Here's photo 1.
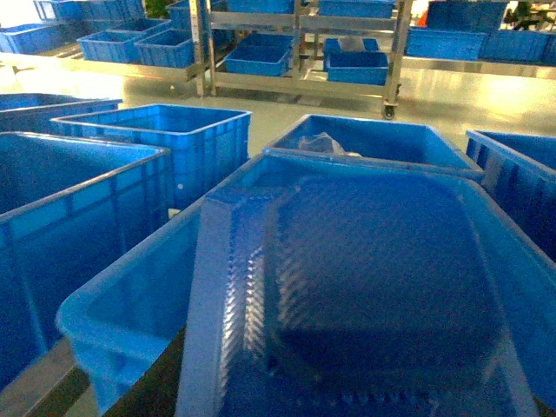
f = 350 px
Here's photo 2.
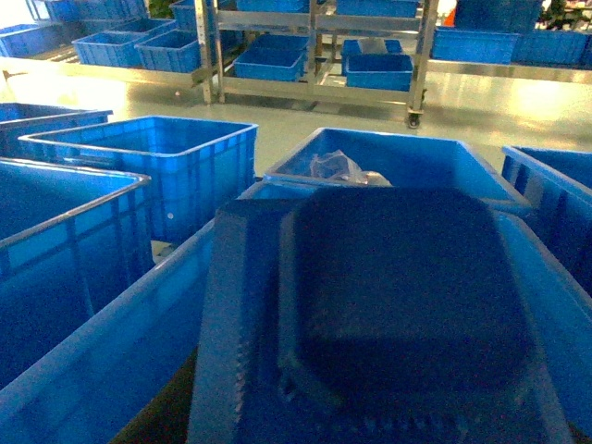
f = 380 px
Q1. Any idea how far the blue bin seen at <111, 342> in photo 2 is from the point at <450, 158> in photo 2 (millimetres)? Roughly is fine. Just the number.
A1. 814

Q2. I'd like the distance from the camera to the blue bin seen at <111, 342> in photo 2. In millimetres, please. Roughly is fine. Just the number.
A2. 218

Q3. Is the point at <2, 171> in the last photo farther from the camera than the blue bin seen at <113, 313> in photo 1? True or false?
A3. True.

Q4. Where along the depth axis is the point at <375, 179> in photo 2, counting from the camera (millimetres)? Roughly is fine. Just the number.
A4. 802

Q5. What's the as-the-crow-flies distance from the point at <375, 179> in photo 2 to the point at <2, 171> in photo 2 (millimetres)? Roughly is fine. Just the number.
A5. 642

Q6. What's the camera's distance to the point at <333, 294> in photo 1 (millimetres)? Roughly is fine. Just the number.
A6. 70

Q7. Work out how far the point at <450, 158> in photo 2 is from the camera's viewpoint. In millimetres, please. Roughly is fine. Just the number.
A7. 858

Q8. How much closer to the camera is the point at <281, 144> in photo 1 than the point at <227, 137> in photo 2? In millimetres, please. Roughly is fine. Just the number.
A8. 125

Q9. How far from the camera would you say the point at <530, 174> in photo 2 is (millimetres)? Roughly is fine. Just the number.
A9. 696

